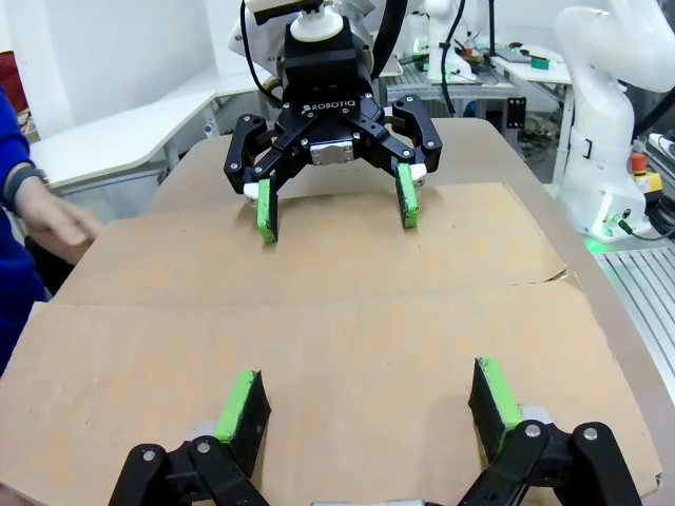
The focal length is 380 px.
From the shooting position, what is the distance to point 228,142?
0.70 meters

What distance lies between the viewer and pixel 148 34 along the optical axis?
5.719 ft

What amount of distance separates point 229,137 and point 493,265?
0.65m

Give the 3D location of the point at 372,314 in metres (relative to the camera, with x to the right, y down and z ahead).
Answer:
(0.017, 0.026, 0.178)

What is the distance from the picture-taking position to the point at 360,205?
0.27 m

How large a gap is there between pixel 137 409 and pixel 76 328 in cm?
8.5

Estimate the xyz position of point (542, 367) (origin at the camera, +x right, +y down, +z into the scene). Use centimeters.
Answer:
(8.6, 4.6, 14.0)

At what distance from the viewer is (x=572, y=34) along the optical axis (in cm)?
45.8

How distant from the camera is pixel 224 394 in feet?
0.50

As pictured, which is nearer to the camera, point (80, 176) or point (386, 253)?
point (386, 253)

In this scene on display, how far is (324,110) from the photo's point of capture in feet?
0.89

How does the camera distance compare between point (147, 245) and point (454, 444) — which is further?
point (147, 245)

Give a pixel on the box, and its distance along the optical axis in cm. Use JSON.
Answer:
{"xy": [315, 316], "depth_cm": 18.2}

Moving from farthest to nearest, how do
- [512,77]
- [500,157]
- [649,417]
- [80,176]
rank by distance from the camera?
[512,77]
[80,176]
[500,157]
[649,417]

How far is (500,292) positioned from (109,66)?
199.6 cm

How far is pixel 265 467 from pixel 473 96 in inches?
63.87

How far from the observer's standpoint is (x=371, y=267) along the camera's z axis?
8.68 inches

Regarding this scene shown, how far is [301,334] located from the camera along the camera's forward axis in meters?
0.17
